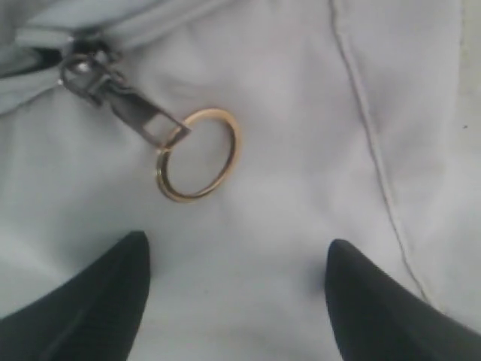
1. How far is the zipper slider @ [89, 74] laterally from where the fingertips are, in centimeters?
Left 4.1 centimeters
